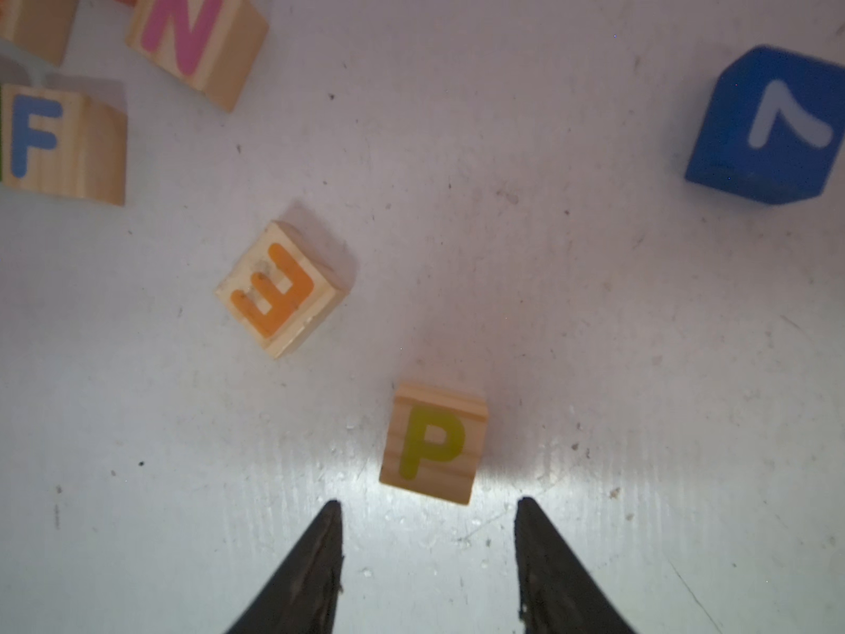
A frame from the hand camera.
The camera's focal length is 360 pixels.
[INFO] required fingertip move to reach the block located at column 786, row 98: 93 millimeters right, 94 millimeters up, 47 millimeters forward
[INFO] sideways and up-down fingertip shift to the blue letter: 133 millimeters left, 85 millimeters up
